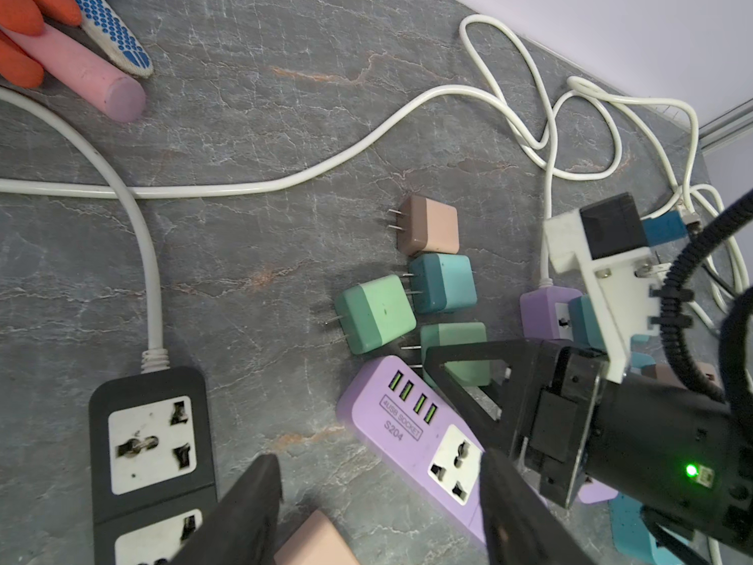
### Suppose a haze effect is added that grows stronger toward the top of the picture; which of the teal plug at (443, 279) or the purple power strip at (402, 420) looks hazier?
the teal plug

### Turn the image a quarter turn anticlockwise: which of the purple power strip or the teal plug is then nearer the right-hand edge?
the purple power strip

